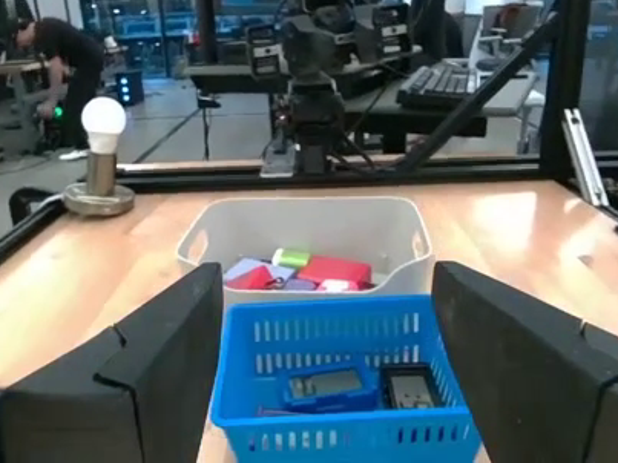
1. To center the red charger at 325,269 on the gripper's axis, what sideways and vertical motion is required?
3.0 centimeters right, 16.4 centimeters down.
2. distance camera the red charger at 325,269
45.1 centimeters.
